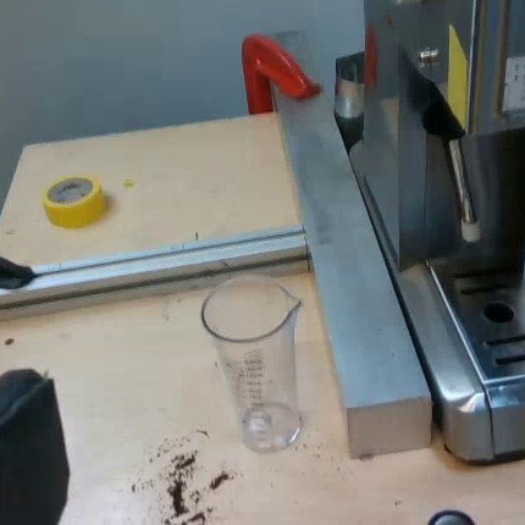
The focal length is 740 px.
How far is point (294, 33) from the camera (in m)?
0.884
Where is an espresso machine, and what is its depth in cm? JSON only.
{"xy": [508, 43], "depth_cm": 30.4}
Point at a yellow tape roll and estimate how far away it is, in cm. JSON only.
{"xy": [75, 202], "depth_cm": 68.9}
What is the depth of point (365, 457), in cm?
46.7
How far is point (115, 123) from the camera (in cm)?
97.0
